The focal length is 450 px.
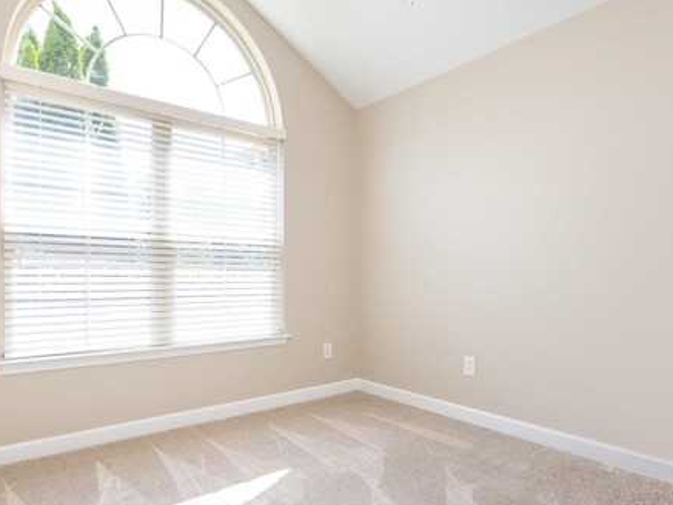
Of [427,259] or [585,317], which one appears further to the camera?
[427,259]

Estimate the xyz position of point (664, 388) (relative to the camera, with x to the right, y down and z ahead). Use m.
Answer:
(1.47, 0.62, 2.15)

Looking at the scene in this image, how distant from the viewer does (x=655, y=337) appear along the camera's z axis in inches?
86.1

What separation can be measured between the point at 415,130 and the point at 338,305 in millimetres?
1403

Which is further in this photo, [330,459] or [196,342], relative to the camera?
[196,342]

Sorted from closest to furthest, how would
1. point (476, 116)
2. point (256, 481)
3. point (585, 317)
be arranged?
point (256, 481)
point (585, 317)
point (476, 116)

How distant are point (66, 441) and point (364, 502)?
158 cm

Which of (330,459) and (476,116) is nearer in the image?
(330,459)

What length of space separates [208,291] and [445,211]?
64.4 inches

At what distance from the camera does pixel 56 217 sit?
2.29 m

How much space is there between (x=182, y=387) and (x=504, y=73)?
8.79ft

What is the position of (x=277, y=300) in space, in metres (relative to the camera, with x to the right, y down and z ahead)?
(-0.42, 0.35, 3.20)

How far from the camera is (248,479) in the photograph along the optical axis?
2004 millimetres

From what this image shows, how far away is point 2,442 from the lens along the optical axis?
6.77ft

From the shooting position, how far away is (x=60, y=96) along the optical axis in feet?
7.67

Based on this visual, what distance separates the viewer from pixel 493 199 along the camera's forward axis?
9.25 ft

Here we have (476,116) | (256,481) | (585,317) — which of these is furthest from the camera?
(476,116)

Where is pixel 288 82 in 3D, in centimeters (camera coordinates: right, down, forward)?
(-35, -121, 328)

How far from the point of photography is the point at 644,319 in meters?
2.22

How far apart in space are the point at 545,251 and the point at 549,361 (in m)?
0.59

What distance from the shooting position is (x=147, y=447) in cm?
233

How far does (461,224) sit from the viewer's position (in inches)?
117

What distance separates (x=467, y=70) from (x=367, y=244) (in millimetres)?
1365
